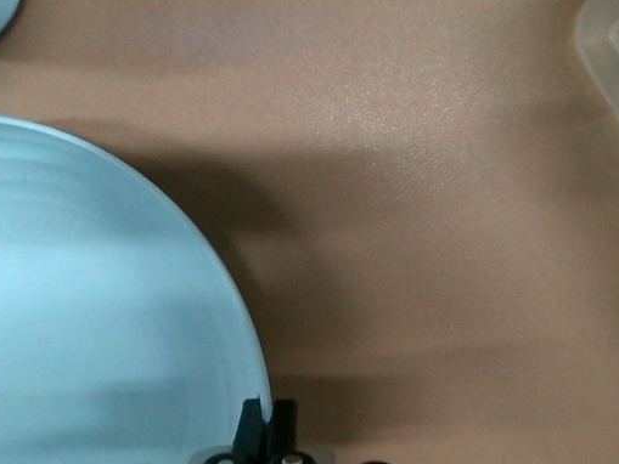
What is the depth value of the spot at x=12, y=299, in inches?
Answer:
6.7 in
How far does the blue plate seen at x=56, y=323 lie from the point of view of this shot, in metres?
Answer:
0.170 m
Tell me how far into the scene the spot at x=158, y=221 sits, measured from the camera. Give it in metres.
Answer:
0.159 m
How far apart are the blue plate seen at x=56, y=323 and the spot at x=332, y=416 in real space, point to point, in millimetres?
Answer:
108 mm
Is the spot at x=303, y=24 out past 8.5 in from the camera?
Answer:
no
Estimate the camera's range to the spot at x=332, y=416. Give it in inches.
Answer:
6.9 in
